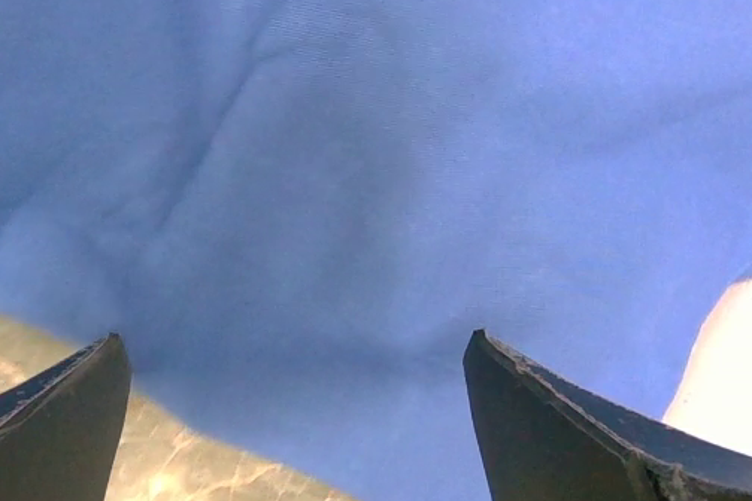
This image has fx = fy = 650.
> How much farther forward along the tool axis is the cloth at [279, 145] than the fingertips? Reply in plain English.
The forward distance from the fingertips along the tool axis to the cloth at [279, 145] is 5.4 cm.
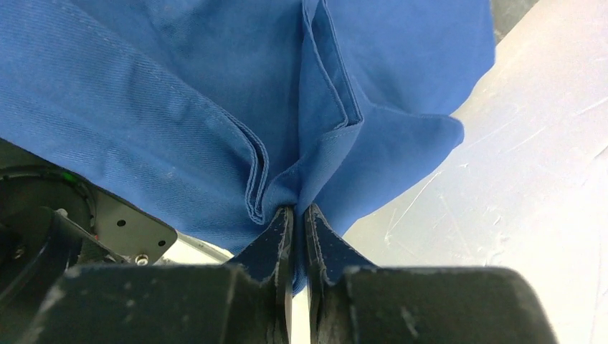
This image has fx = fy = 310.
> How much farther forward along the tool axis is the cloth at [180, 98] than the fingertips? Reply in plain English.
The forward distance from the fingertips along the tool axis to the cloth at [180, 98] is 3.4 cm.
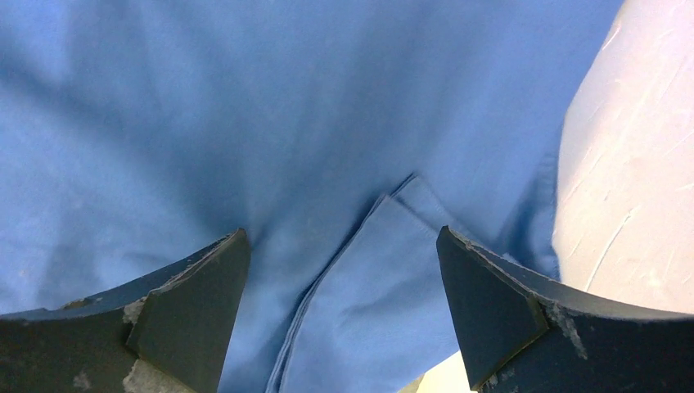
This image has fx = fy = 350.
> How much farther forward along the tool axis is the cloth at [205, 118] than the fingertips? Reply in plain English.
The forward distance from the fingertips along the tool axis to the cloth at [205, 118] is 2.4 cm.
